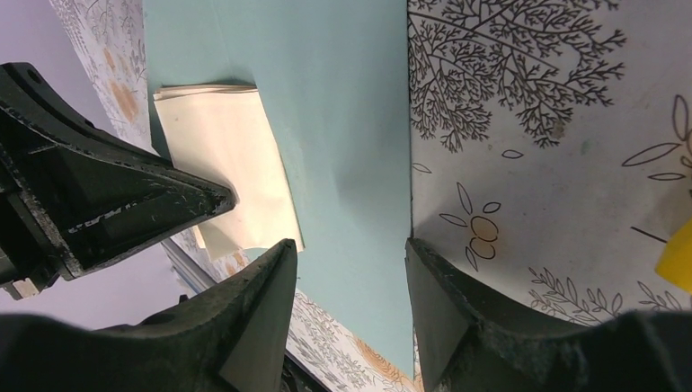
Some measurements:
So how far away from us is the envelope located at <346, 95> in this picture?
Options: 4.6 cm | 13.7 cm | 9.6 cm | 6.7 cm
13.7 cm
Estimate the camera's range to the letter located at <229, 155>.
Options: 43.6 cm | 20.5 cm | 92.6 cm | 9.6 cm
20.5 cm
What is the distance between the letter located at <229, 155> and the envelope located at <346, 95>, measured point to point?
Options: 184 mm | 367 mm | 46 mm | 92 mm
92 mm
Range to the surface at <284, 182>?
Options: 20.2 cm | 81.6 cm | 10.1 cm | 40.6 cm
20.2 cm
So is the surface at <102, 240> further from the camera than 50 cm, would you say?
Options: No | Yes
No
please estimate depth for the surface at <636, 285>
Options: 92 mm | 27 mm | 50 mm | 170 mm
92 mm
